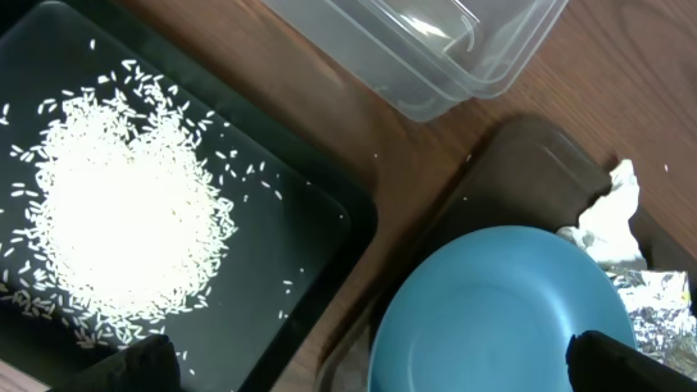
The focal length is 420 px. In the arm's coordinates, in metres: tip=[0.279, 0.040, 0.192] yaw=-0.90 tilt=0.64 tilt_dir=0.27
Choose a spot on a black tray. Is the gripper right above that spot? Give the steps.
Black tray: pixel (27, 58)
Going straight down, the gripper lands at: (286, 292)
Error right in the image ≈ -0.164 m
Error up in the image ≈ 0.144 m
Image right, in the arm's axes = (cos(yaw), sin(yaw)) = (cos(-0.90), sin(-0.90)) = (0.622, -0.783)
Image up, in the arm's axes = (-sin(yaw), cos(yaw)) = (0.783, 0.622)
Move = error right * image right + error up * image up = -0.164 * (0.622, -0.783) + 0.144 * (0.783, 0.622) = (0.011, 0.218) m
Target = tip + move = (0.279, 0.040) + (0.011, 0.218) = (0.290, 0.258) m
Distance to move = sqrt(0.011^2 + 0.218^2) = 0.218 m
Lined up (within 0.02 m)? 0.218 >= 0.02, so no
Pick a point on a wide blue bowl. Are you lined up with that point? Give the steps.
Wide blue bowl: pixel (509, 291)
Going straight down, the gripper lands at: (286, 292)
Error right in the image ≈ 0.170 m
Error up in the image ≈ 0.000 m
Image right, in the arm's axes = (cos(yaw), sin(yaw)) = (cos(-0.90), sin(-0.90)) = (0.622, -0.783)
Image up, in the arm's axes = (-sin(yaw), cos(yaw)) = (0.783, 0.622)
Move = error right * image right + error up * image up = 0.170 * (0.622, -0.783) + 0.000 * (0.783, 0.622) = (0.106, -0.133) m
Target = tip + move = (0.279, 0.040) + (0.106, -0.133) = (0.385, -0.093) m
Distance to move = sqrt(0.106^2 + (-0.133)^2) = 0.170 m
Lined up (within 0.02 m)? 0.170 >= 0.02, so no
